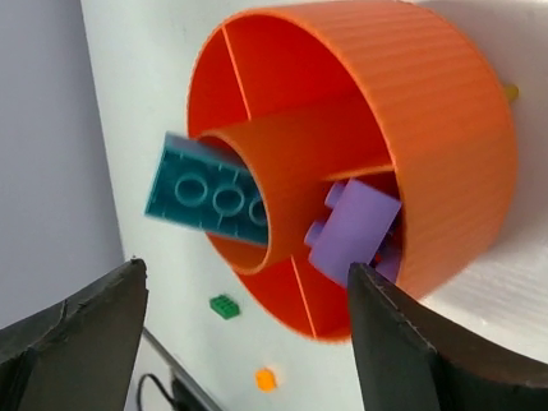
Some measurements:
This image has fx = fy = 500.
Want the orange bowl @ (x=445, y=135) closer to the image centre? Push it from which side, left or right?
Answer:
right
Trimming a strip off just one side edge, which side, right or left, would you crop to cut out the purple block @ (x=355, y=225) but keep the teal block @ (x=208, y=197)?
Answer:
right
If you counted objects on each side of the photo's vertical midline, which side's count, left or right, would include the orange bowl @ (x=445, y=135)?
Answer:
right
